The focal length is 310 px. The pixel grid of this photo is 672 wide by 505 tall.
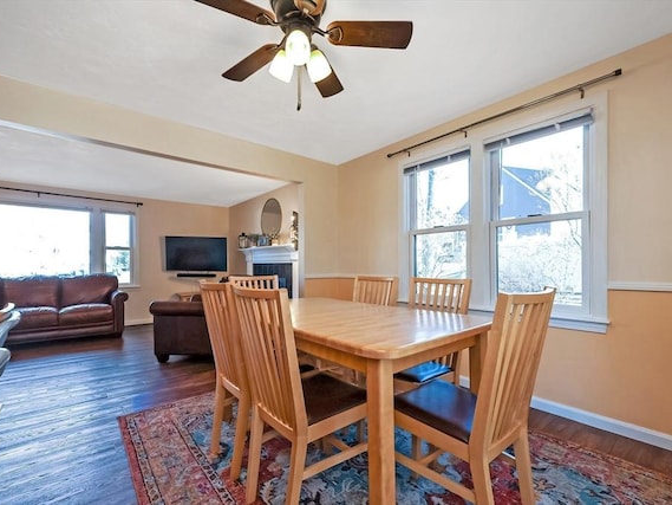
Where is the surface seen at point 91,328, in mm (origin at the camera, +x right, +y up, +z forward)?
(-3485, -1075, 4407)

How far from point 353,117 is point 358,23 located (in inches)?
59.1

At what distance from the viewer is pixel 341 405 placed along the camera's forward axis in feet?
4.46

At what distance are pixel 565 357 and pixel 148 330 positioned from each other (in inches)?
220

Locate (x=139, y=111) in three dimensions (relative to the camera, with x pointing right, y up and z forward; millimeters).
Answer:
(-1719, 1230, 2715)

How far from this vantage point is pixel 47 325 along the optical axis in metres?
4.11

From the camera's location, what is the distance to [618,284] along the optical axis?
80.6 inches

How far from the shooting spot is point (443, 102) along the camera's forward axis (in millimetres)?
2652

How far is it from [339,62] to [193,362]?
326 cm

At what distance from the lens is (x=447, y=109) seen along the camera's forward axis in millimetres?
2776

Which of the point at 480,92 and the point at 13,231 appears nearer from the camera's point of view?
the point at 480,92

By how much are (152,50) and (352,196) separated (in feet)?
8.36

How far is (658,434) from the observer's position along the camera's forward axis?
1884 mm

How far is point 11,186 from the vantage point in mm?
4674

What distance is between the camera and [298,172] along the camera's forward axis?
3.86 metres

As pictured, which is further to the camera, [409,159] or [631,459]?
[409,159]

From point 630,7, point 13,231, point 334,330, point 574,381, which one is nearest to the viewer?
point 334,330

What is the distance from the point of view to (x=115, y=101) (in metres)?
2.55

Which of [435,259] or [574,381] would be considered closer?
[574,381]

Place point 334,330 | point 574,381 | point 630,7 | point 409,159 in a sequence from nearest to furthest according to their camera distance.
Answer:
1. point 334,330
2. point 630,7
3. point 574,381
4. point 409,159

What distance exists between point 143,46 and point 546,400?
364 cm

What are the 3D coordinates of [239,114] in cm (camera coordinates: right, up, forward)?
(-87, 124, 280)

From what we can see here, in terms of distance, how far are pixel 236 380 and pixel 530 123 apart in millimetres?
2753
